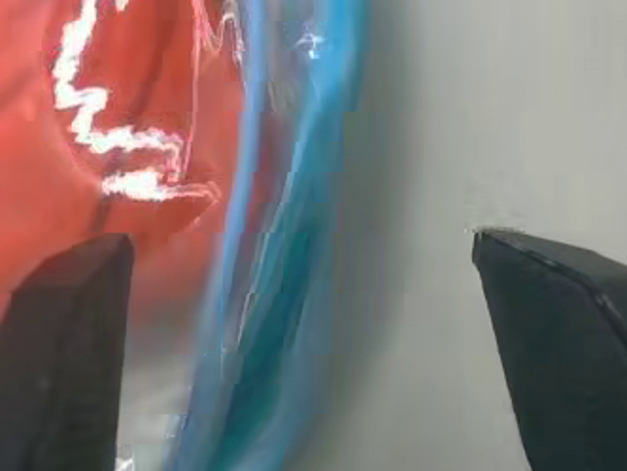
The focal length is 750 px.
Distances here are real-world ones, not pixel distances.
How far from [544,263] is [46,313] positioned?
0.06 metres

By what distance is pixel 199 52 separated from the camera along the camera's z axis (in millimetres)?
131

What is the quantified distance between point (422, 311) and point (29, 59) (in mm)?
88

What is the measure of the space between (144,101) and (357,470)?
0.07 m

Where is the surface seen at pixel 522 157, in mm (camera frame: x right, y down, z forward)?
(35, -13, 130)

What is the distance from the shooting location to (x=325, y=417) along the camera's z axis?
0.414 feet

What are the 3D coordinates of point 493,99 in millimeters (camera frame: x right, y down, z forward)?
(31, -24, 134)

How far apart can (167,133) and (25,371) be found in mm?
71

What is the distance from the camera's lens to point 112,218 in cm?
12.8

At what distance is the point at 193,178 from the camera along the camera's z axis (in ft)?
0.41

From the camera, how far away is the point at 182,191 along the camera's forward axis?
12.5 cm

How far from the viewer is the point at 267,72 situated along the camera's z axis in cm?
12.8

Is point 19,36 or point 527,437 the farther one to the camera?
point 19,36

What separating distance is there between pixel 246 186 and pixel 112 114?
31 mm

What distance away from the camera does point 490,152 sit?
0.13m

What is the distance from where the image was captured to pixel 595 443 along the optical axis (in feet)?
0.25

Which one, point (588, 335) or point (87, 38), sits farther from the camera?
point (87, 38)

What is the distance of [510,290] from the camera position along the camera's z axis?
96mm

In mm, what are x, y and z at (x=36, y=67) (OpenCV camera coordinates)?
(-54, -33, 138)
